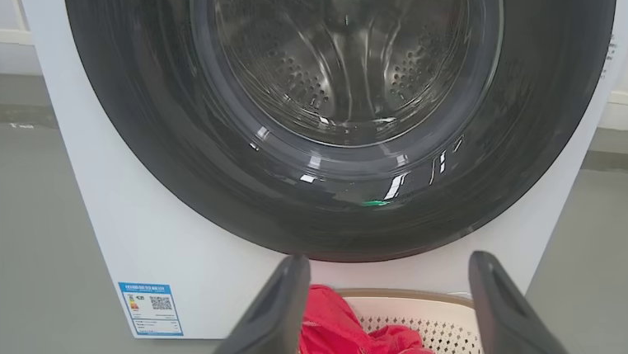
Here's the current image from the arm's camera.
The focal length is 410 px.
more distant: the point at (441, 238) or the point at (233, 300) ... point at (233, 300)
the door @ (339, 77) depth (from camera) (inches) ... 17.4
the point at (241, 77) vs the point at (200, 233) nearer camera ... point at (241, 77)
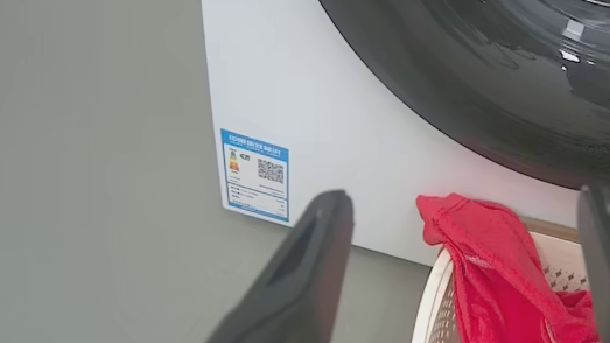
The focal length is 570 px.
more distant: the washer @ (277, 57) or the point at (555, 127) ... washer @ (277, 57)
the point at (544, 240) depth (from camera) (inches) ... 18.8
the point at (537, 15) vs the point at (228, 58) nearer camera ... point at (537, 15)
